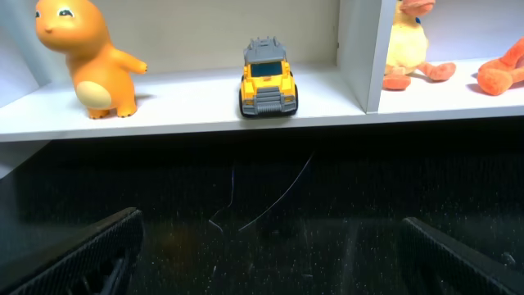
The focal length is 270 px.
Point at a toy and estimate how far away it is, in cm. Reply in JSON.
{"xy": [268, 94], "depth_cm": 26.5}
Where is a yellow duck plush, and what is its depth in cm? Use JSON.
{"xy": [408, 40], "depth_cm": 31.9}
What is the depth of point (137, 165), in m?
0.409
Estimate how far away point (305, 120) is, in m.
0.291
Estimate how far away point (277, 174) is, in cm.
35.9
